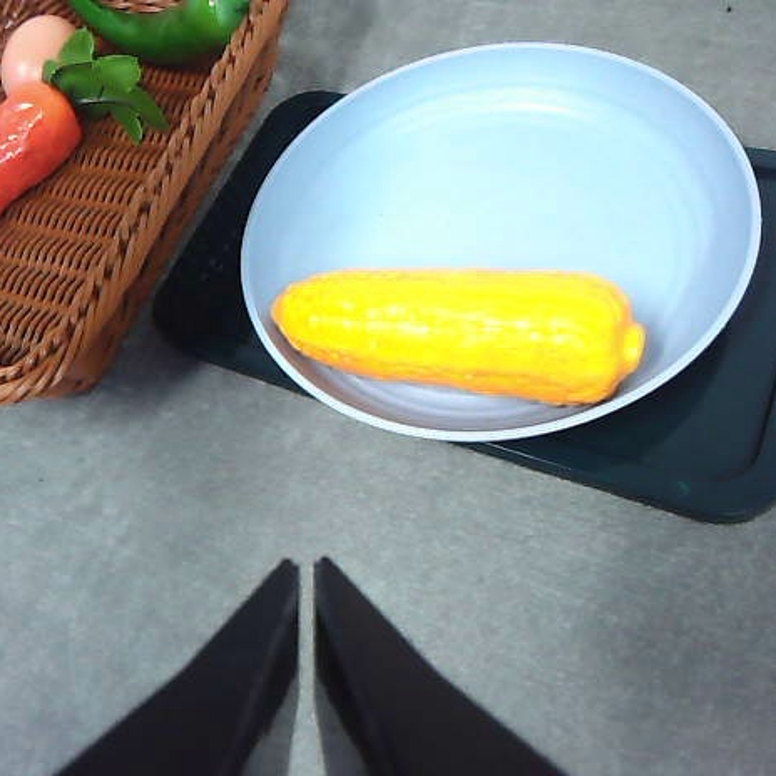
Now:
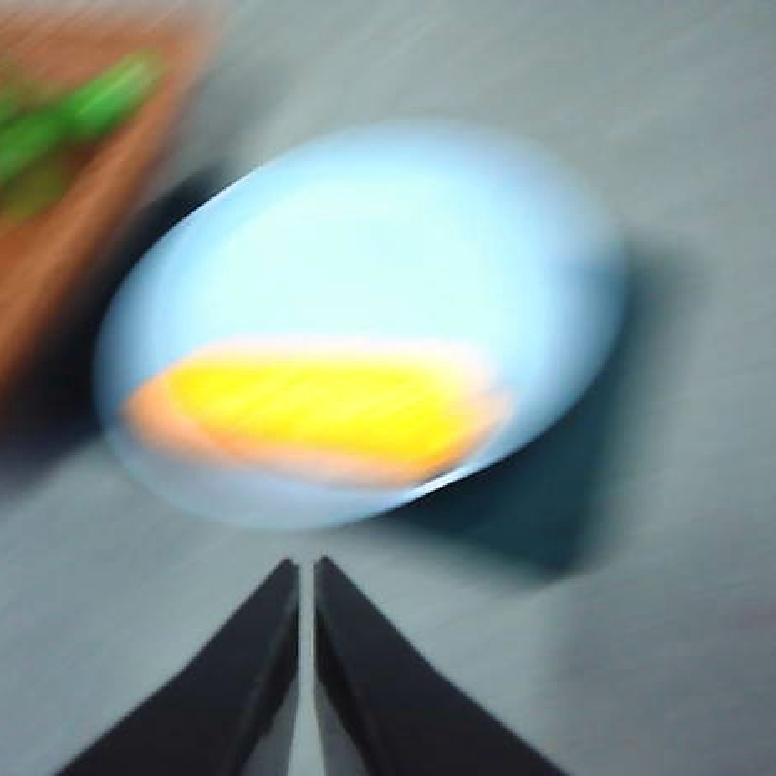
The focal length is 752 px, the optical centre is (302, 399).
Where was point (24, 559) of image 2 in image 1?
[144, 484]
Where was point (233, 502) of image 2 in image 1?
[354, 432]
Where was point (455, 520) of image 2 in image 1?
[602, 455]
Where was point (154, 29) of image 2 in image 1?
out of view
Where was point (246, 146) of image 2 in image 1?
[367, 51]
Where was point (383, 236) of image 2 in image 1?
[519, 143]
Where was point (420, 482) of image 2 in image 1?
[566, 412]
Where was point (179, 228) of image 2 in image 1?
[296, 141]
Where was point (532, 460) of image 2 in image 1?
[693, 390]
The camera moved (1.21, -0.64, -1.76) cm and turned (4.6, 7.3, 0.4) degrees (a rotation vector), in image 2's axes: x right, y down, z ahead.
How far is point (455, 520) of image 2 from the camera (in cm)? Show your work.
In image 1: (602, 455)
Lens distortion: small
Without the rotation = (602, 455) rotated by (-4.6, -7.3, -0.4) degrees = (498, 511)
Parallax in x = 498 - 455 = 43 px
Pixels from centre = 498 - 302 = 196 px
Depth = (focal length * move right - pixels from centre * move ahead) / parallax = (752 * 1.21 - 196 * (-1.76)) / 43 = (909.92 - (-344.96)) / 43 = 1254.88 / 43 = 29.2 cm
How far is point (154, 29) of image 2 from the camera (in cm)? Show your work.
In image 1: out of view, so can't triangulate
Depth: about 40.7 cm
